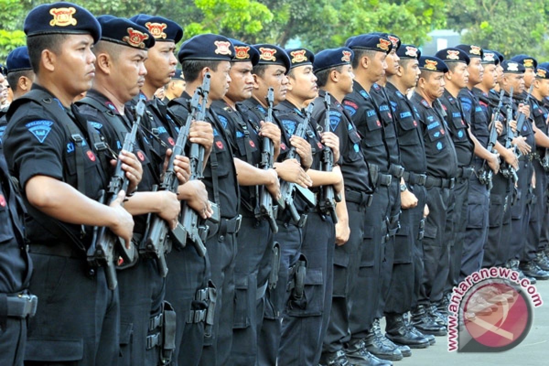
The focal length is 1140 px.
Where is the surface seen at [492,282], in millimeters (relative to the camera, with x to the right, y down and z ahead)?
(2198, 1008, 11531)

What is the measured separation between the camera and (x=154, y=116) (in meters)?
5.79

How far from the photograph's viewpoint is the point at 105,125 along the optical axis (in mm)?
4980

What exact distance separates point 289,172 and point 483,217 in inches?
191

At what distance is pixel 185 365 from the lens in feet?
19.1

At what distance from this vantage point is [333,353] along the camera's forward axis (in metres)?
8.16

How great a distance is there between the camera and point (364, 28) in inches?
1007

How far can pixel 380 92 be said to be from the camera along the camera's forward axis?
905cm

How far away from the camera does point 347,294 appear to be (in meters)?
8.21

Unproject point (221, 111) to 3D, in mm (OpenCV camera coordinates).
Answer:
(-300, -404, 6500)

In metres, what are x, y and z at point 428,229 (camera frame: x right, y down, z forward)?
(1.36, 0.41, 10.07)

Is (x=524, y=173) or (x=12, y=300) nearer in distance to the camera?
(x=12, y=300)

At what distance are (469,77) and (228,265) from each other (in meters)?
6.37

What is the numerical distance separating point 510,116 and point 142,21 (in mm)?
6984

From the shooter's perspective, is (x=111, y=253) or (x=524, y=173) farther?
(x=524, y=173)

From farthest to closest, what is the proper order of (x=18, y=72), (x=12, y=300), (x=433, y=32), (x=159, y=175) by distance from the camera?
1. (x=433, y=32)
2. (x=18, y=72)
3. (x=159, y=175)
4. (x=12, y=300)

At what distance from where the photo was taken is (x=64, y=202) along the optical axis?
14.2ft

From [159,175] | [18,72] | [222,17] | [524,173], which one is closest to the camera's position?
[159,175]

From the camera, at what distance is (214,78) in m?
6.36

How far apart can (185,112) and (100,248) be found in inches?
70.7

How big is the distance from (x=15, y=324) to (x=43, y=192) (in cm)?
51

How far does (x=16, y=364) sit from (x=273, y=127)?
2958mm

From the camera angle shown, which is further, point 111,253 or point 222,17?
point 222,17
